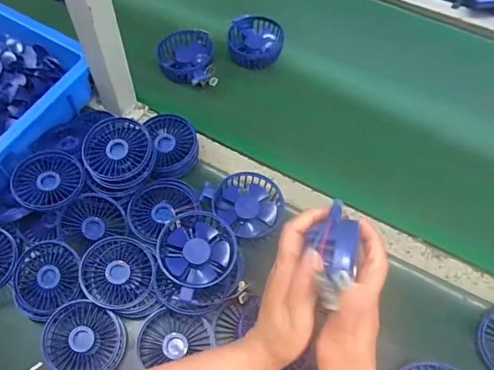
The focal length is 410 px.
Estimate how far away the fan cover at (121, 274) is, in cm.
49.4
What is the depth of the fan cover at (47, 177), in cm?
50.9
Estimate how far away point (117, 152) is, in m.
0.510
